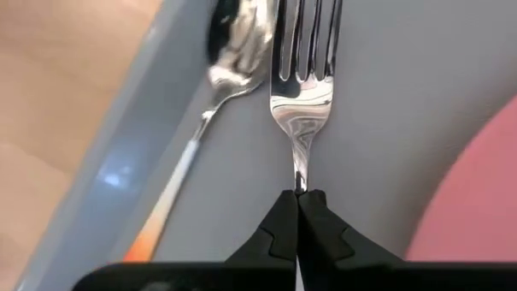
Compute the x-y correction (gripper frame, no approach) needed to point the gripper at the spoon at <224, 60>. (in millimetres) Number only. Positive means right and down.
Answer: -32, -52
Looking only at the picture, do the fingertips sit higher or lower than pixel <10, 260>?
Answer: higher
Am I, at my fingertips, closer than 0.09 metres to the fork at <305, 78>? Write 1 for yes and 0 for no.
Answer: 1
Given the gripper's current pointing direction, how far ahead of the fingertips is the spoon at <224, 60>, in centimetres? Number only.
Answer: 3.3
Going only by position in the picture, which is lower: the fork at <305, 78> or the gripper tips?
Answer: the gripper tips
